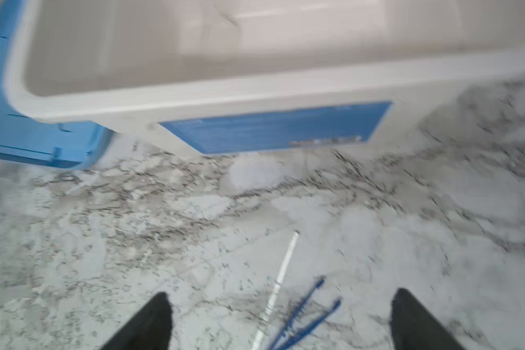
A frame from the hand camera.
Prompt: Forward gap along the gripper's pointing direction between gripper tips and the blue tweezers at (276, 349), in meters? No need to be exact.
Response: roughly 0.09 m

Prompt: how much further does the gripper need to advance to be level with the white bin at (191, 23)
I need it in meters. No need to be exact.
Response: roughly 0.35 m

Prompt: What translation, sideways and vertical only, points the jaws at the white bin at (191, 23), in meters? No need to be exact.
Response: left by 0.12 m, up by 0.07 m

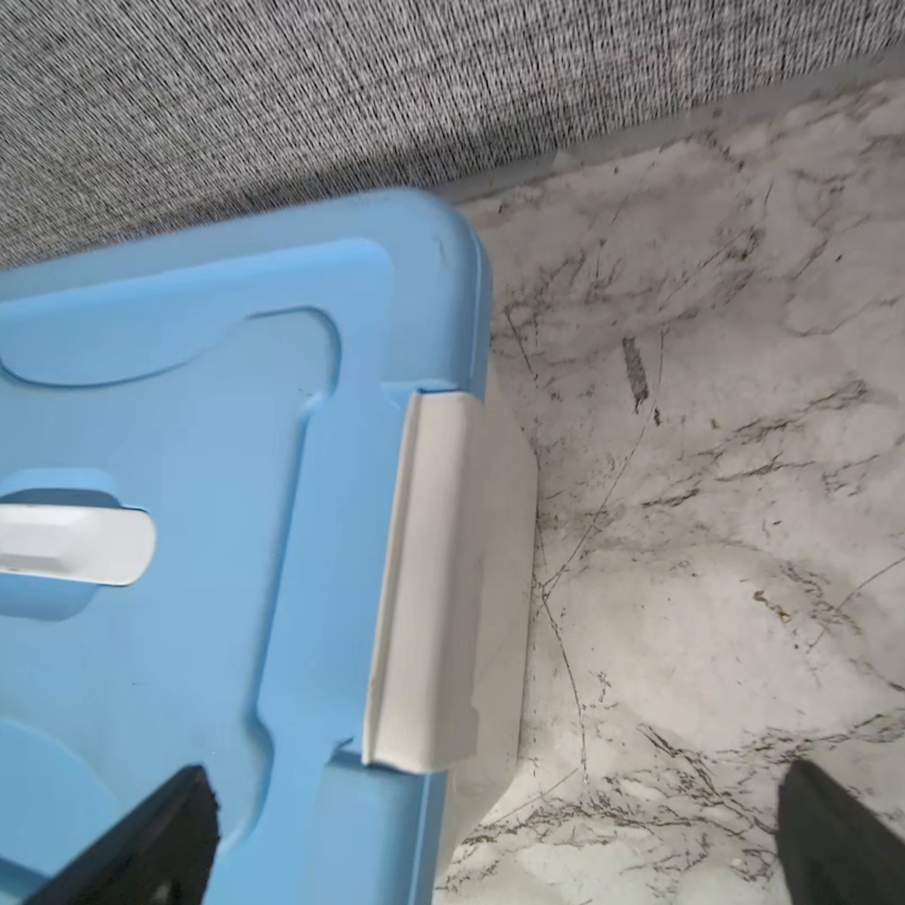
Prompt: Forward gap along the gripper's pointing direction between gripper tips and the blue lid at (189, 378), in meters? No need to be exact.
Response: roughly 0.14 m

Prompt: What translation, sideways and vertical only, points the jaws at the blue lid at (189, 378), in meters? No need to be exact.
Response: left by 0.10 m, up by 0.03 m

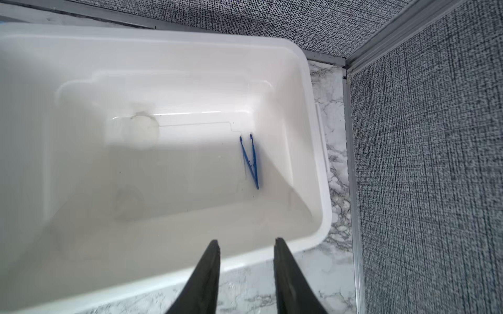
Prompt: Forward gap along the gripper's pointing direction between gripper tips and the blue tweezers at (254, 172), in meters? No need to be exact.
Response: roughly 0.24 m

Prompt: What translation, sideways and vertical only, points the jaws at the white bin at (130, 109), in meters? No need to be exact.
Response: left by 0.20 m, up by 0.01 m

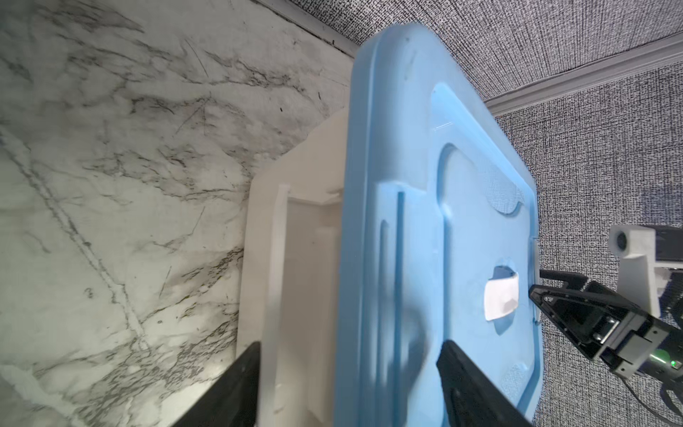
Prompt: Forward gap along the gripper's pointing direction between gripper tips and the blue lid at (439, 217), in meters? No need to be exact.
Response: roughly 0.04 m

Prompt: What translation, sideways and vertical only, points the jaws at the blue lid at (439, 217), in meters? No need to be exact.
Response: right by 0.04 m, up by 0.04 m

